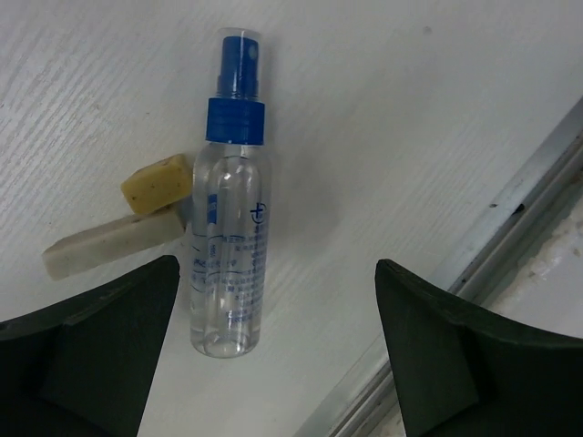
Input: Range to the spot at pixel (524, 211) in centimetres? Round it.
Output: 22 centimetres
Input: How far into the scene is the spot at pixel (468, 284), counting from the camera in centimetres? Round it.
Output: 23 centimetres
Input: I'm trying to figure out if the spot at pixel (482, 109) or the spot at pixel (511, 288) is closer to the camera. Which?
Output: the spot at pixel (482, 109)
